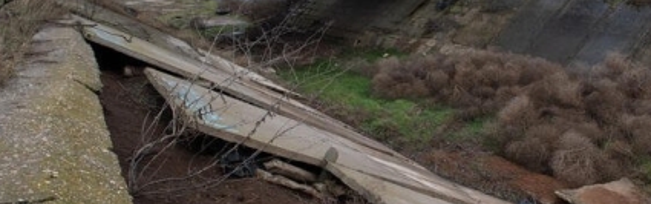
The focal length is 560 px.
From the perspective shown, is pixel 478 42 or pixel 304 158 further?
pixel 478 42

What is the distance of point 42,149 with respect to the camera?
8.55ft

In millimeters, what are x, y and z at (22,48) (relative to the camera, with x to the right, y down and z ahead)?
(-2244, -401, 4549)

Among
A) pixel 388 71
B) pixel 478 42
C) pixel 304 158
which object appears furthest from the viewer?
pixel 478 42

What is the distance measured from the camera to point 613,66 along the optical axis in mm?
8923

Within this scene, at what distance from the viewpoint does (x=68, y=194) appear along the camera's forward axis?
88.2 inches

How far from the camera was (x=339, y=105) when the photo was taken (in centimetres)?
980

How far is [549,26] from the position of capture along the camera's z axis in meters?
12.4

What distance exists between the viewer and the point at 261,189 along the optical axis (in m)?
3.30

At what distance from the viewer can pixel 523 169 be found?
718cm

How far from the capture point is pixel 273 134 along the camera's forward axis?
4.09m

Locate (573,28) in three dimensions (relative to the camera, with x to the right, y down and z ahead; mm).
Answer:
(5564, -1655, 11974)

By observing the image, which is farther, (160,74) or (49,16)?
(49,16)

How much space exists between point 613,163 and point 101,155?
19.9ft

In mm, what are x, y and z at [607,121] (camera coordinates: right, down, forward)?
(4054, 285, 7613)

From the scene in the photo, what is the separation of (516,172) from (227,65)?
429 cm

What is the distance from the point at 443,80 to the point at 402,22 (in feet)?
18.1

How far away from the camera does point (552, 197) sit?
249 inches

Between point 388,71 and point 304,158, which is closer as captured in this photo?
point 304,158

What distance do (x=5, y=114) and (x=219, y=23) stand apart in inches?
580

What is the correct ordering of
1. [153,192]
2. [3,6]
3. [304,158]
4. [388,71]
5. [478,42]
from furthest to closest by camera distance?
[478,42], [388,71], [3,6], [304,158], [153,192]

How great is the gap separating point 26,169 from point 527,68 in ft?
28.3

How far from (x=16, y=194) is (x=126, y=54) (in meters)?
3.28
